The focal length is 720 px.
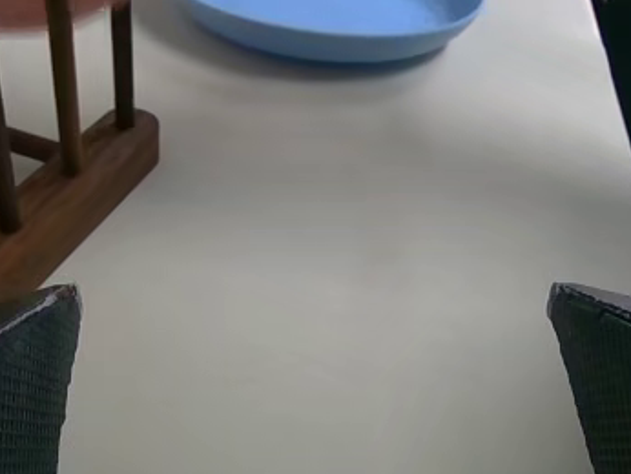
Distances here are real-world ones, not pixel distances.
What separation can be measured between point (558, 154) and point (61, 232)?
0.235 metres

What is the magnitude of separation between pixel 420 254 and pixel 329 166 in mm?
63

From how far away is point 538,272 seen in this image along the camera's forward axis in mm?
276

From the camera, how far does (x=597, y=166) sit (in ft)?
1.142

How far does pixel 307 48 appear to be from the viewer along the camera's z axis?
0.369 metres

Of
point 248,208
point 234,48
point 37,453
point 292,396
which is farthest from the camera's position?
point 234,48

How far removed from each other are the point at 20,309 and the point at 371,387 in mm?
150

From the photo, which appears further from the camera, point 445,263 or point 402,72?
point 402,72

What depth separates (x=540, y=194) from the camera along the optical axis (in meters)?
0.322

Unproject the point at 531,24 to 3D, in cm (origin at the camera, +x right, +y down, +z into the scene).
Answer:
(13.9, -13.8, 47.8)

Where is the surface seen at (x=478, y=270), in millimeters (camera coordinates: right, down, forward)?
(60, 13, 272)

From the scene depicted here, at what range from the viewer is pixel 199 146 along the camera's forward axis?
1.024ft

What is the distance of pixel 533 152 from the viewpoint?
35.1 centimetres

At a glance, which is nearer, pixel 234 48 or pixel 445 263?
pixel 445 263

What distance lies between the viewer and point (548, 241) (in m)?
0.294

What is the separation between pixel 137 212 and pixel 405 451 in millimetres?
135

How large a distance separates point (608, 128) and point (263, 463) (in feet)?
0.904

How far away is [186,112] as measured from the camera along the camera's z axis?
33.2 centimetres

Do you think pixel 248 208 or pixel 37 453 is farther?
pixel 248 208

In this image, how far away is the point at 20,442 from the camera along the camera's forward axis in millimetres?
76

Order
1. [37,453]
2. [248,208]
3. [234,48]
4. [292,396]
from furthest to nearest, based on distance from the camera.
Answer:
[234,48], [248,208], [292,396], [37,453]

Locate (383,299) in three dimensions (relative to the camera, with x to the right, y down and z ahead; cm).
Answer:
(2.3, 2.2, 25.1)
